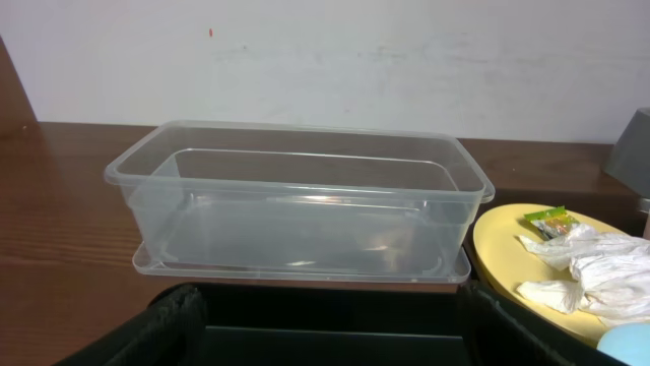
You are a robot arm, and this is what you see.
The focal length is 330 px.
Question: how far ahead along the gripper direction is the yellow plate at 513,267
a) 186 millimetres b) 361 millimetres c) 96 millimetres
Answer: a) 186 millimetres

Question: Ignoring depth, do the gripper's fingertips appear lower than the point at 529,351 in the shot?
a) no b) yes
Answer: a) no

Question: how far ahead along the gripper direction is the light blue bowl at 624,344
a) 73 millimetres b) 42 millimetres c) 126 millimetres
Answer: a) 73 millimetres

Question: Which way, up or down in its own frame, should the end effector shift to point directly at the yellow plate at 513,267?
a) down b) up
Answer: a) down

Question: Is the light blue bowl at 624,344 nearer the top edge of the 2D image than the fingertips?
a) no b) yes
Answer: a) no

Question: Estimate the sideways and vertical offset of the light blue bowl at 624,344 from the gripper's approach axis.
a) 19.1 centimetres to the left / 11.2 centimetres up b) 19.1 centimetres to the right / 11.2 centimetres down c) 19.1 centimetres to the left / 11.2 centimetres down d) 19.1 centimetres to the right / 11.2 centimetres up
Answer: b) 19.1 centimetres to the right / 11.2 centimetres down

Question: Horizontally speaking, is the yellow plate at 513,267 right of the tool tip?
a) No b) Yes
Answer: b) Yes

